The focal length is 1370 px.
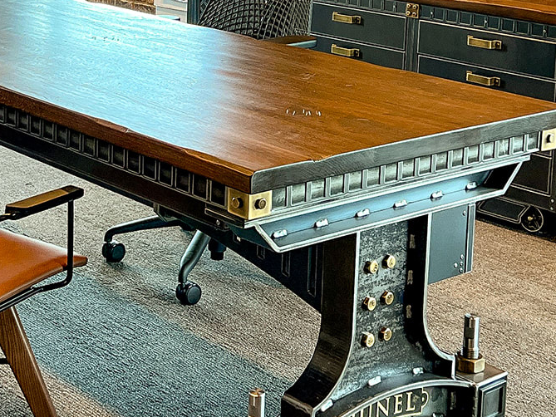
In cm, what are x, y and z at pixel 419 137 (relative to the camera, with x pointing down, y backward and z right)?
(-13, -255, 26)

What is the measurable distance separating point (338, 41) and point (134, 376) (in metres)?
2.24

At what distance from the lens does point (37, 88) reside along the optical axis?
9.53 feet

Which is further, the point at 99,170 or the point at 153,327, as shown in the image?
the point at 153,327

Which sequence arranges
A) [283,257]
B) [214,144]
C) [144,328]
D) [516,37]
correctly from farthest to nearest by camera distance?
[516,37] > [144,328] > [283,257] > [214,144]

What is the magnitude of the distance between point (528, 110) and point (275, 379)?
1.02 m

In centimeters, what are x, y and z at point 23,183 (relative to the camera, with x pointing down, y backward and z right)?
(-10, -518, -97)

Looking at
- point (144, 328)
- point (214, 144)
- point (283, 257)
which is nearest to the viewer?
point (214, 144)

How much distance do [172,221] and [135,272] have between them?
60cm

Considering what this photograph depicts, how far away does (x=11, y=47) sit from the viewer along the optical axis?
343 centimetres

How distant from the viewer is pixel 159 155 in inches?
97.1

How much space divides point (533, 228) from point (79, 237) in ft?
5.18

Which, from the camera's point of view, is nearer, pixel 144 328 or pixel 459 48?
pixel 144 328

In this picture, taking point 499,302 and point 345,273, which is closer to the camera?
point 345,273

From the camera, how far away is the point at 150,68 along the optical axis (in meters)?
3.24

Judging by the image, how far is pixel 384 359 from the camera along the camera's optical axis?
9.26 feet

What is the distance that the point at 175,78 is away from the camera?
3126 mm

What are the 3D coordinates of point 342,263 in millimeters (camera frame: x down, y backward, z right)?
(107, -2663, 125)

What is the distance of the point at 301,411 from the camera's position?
269 centimetres

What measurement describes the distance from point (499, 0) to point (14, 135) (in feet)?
7.76

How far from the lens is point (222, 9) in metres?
4.70

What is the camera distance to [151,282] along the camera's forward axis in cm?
413

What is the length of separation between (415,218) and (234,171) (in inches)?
23.4
